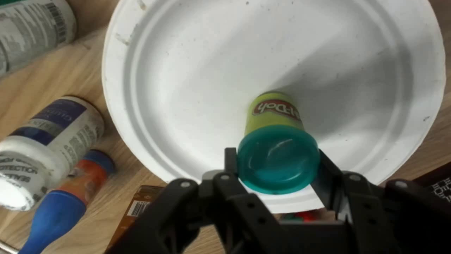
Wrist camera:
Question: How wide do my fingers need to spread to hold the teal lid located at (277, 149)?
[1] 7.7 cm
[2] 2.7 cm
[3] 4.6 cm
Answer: 3

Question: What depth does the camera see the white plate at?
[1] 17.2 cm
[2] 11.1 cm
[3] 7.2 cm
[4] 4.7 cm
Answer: 1

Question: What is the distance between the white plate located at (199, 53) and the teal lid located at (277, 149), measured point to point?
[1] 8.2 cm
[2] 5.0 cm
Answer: 1

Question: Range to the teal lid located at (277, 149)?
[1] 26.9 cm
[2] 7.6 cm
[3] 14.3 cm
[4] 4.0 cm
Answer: 3

